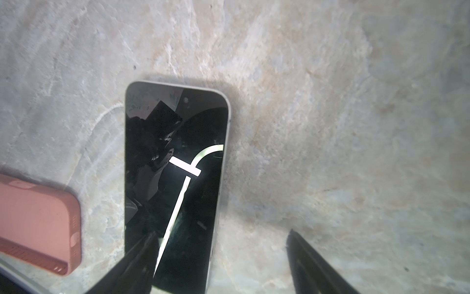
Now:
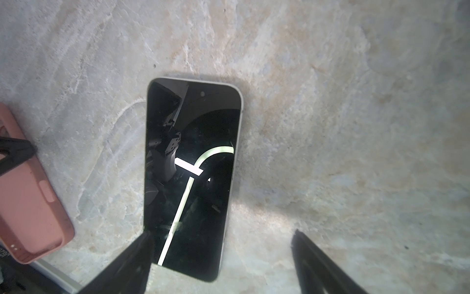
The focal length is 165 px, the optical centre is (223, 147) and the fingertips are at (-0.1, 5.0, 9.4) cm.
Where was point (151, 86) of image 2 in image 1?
[131, 91]
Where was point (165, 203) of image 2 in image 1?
[147, 217]
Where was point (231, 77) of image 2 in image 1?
[218, 82]
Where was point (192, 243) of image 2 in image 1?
[176, 261]
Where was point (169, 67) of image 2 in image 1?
[150, 68]
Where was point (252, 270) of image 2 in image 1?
[241, 289]
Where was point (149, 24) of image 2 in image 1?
[127, 20]
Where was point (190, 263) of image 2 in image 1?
[175, 282]
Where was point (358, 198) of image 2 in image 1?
[356, 216]
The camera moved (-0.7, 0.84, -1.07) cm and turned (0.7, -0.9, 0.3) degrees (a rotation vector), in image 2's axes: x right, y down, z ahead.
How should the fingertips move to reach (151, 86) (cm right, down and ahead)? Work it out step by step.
Match in image 1: (131, 91)
Lens distortion: small
With the camera's turn undone = (131, 91) rotated by (-0.7, 0.9, -0.3) degrees = (134, 94)
Shift in x = 134 − 151 = -17 px
Pixels from centre = 134 − 223 = -89 px
Depth = (focal length × move right − pixels from centre × move ahead) ÷ shift = (165 × (-0.7) − (-89) × (-1.07)) ÷ (-17) = (-115.5 − 95.23) ÷ (-17) = -210.73 ÷ (-17) = 12.4 cm
Right of the camera ≈ -5.3 cm
Down from the camera ≈ -4.3 cm
Offset = (right, down, depth) − fingertips = (-5.3, -4.3, 12.4) − (-0.1, 5.0, 9.4) = (-5.2, -9.3, 3.0) cm
Between the fingers? no
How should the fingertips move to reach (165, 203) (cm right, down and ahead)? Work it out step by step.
Match in image 1: (147, 217)
Lens distortion: small
With the camera's turn undone = (147, 217) rotated by (-0.7, 0.9, -0.3) degrees = (150, 219)
Shift in y = 219 − 203 = 16 px
Pixels from centre = 219 − 147 = 72 px
Depth = (focal length × move down − pixels from centre × move ahead) ÷ shift = (165 × 0.84 − 72 × (-1.07)) ÷ 16 = (138.6 − (-77.04)) ÷ 16 = 215.64 ÷ 16 = 13.5 cm
Right of the camera ≈ -4.7 cm
Down from the camera ≈ 4.3 cm
Offset = (right, down, depth) − fingertips = (-4.7, 4.3, 13.5) − (-0.1, 5.0, 9.4) = (-4.6, -0.7, 4.1) cm
Between the fingers? no
